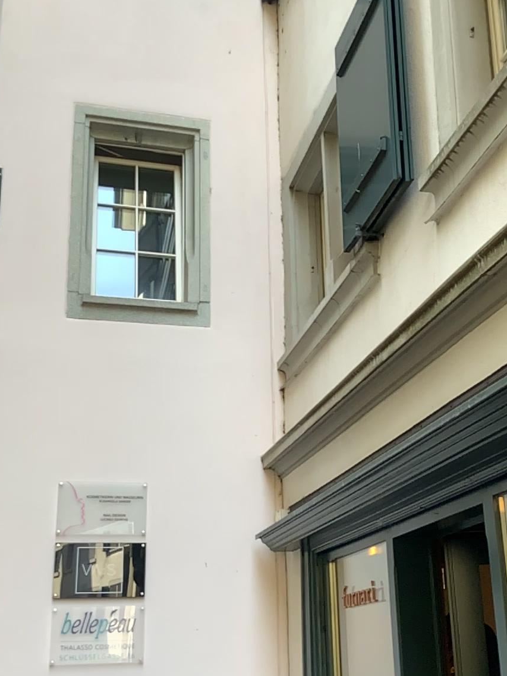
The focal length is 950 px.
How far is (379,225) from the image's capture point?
4146 millimetres

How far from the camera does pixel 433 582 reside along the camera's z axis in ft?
13.4

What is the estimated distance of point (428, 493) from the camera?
138 inches

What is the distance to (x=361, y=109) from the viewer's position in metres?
4.30

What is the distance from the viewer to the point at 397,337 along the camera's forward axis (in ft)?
12.0

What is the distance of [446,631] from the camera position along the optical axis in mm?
4044

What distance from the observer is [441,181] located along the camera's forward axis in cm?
361

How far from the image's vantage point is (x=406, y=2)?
408cm
